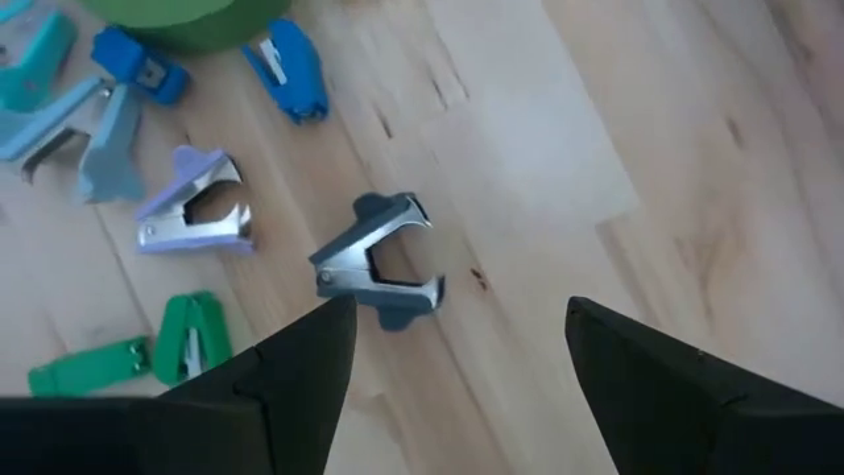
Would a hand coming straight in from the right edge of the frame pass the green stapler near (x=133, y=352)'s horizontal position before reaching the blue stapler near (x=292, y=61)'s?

no

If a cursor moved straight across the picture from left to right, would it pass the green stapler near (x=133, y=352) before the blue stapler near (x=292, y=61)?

yes

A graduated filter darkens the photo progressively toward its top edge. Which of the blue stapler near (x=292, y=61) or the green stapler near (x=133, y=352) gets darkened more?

the blue stapler

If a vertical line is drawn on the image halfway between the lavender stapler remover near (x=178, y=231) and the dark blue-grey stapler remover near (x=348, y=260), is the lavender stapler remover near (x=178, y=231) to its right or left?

left

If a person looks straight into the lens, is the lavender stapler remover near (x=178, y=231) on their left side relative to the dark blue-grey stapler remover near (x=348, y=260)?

no

